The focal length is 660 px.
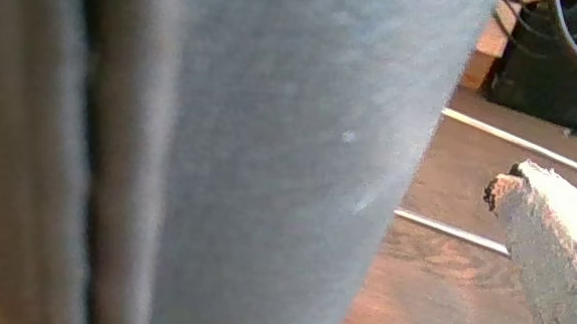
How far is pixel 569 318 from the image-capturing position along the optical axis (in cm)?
10.6

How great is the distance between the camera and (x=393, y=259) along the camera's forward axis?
3.873 ft

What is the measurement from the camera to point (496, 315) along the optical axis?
45.05 inches

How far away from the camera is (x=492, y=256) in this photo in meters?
1.261

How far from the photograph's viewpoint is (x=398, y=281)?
1148 millimetres

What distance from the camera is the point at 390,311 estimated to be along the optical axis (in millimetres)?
1083
